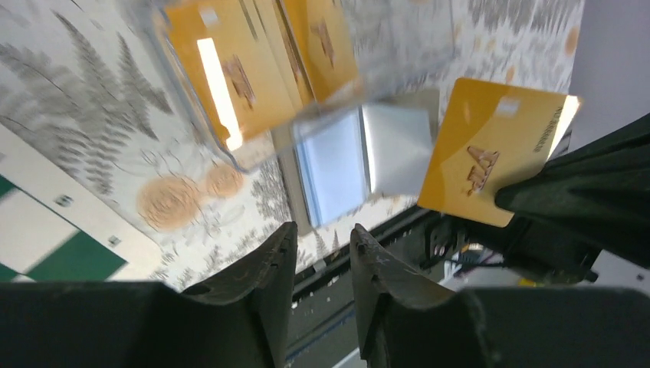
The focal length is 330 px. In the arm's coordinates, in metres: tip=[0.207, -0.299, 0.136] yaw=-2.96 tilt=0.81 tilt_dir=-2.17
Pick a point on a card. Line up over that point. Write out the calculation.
Card: pixel (507, 122)
Going straight down, the gripper lands at: (223, 169)
Gap right in the picture ≈ 0.091 m
Gap up in the picture ≈ 0.044 m
Picture right, in the arm's axes = (cos(yaw), sin(yaw)) = (cos(-2.96), sin(-2.96)) = (-0.984, -0.181)
Picture up, in the arm's axes = (-sin(yaw), cos(yaw)) = (0.181, -0.984)
Move = gap right × picture right + gap up × picture up = 0.091 × (-0.984, -0.181) + 0.044 × (0.181, -0.984) = (-0.082, -0.060) m
New position = tip + move = (0.207, -0.299) + (-0.082, -0.060) = (0.125, -0.359) m
Distance to move = √((-0.082)² + (-0.060)²) = 0.102 m
Already lined up (within 0.02 m)? 0.102 ≥ 0.02, so no
